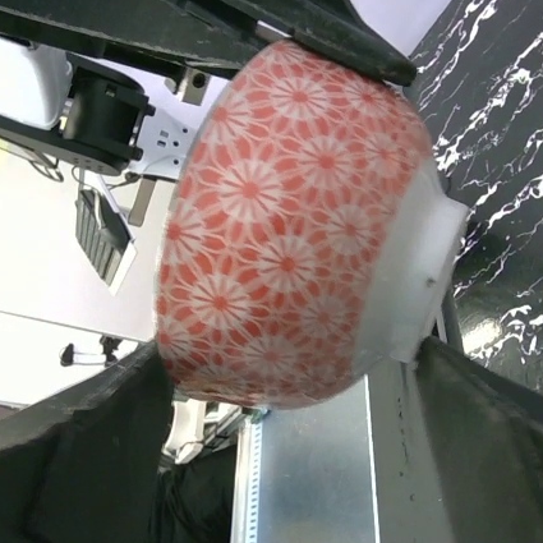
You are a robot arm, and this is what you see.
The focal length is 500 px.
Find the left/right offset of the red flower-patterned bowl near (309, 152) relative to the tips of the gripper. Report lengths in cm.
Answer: right by 0.4
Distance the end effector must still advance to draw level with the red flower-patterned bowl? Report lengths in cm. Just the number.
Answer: 1.0
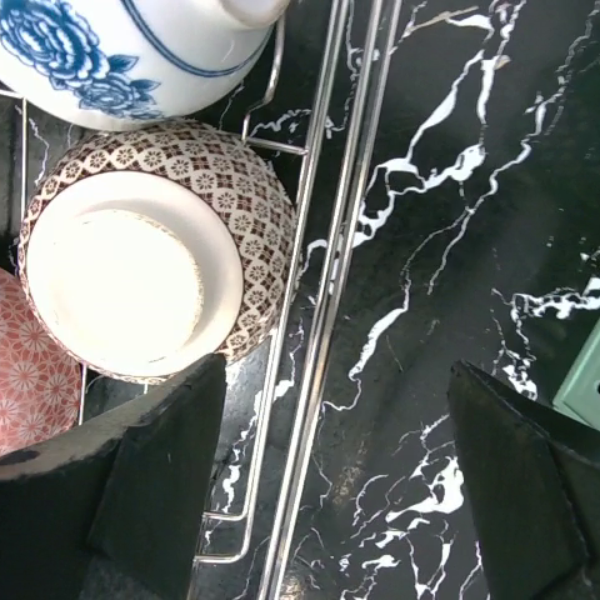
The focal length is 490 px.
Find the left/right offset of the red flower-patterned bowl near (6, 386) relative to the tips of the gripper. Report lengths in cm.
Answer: left by 13.1
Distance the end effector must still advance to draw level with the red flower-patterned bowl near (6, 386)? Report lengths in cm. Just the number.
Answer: 1.9
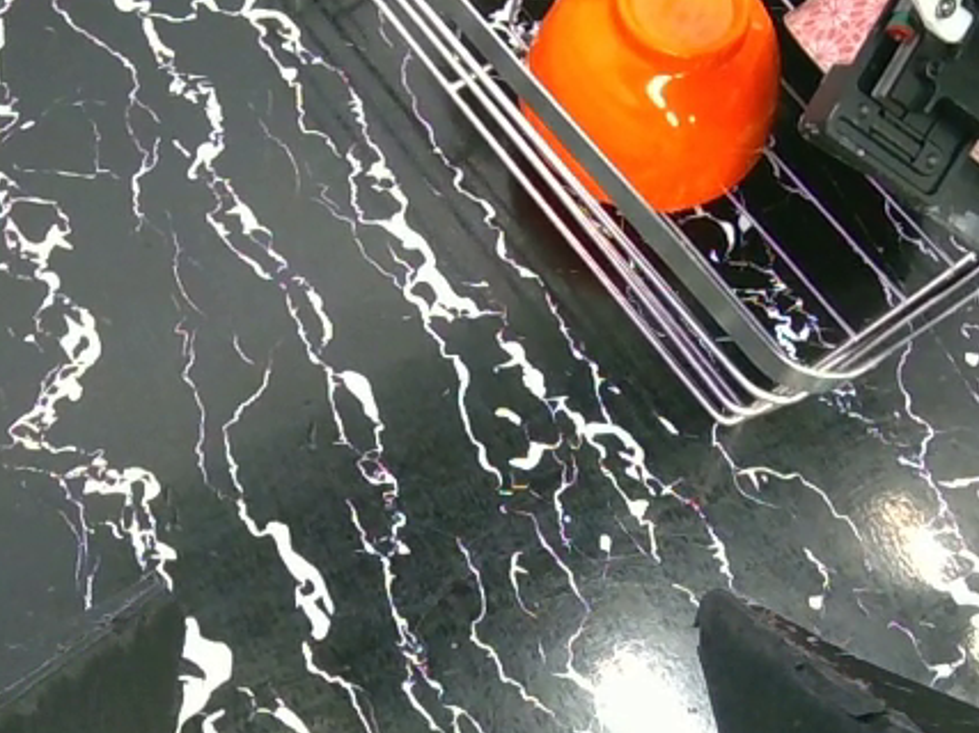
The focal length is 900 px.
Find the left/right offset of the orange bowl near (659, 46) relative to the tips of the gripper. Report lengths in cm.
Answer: right by 7.7
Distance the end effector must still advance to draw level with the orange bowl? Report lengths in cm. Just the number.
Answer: 26.4
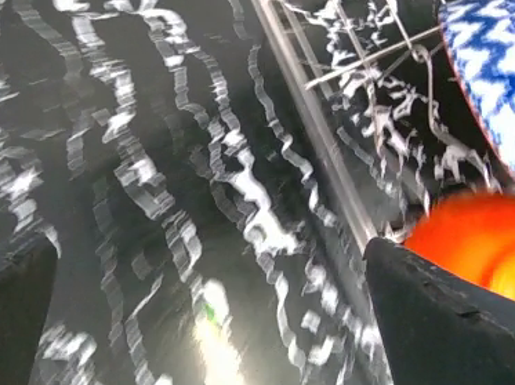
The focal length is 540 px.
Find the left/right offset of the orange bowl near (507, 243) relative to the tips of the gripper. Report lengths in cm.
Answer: right by 14.6
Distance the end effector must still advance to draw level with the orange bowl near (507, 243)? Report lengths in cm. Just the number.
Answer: 6.6
